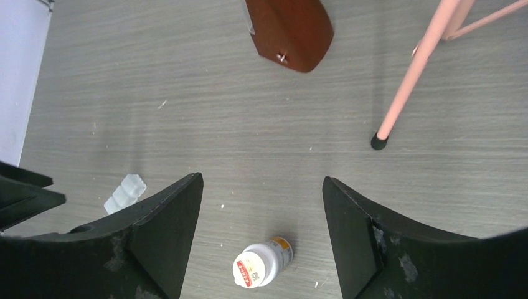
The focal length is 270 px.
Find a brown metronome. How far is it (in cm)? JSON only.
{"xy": [290, 25], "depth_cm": 34.7}
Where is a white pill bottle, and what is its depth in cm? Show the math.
Pixel: (264, 258)
Opposite edges: (247, 247), (275, 277)
Size in the image = √((275 − 247)² + (277 − 247)²) = 41 px
True size ≈ 5.0 cm
Distance = focal length × true size / size in the image = 270 × 5.0 / 41 = 32.9 cm
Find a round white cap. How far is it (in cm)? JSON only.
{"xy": [248, 265], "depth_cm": 30.7}
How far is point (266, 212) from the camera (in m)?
0.421
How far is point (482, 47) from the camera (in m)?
0.354
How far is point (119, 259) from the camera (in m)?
0.067
